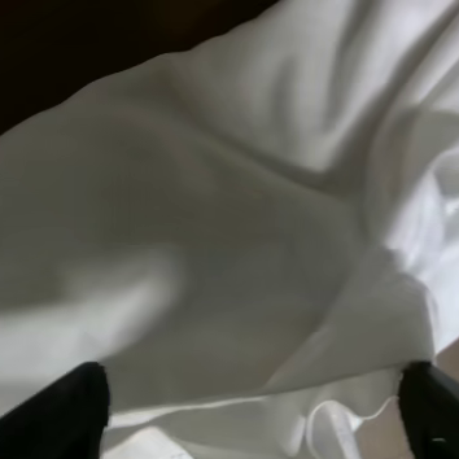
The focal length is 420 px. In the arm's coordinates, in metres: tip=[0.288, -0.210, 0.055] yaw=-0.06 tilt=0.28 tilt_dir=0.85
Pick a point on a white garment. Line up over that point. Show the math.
White garment: at (245, 227)
Spot straight below the gripper: (227, 299)
Gap right in the picture ~ 0.005 m
Gap up in the picture ~ 0.025 m
Picture right, in the arm's axes = (cos(yaw), sin(yaw)) = (cos(-0.06), sin(-0.06)) = (0.998, -0.060)
Picture up, in the arm's axes = (-sin(yaw), cos(yaw)) = (0.060, 0.998)
Move = gap right * picture right + gap up * picture up = 0.005 * (0.998, -0.060) + 0.025 * (0.060, 0.998) = (0.006, 0.025) m
New position = tip + move = (0.288, -0.210) + (0.006, 0.025) = (0.294, -0.185) m
Distance to move = sqrt(0.006**2 + 0.025**2) = 0.026 m
Lined up before moving (within 0.02 m)? 0.026 >= 0.02, so no
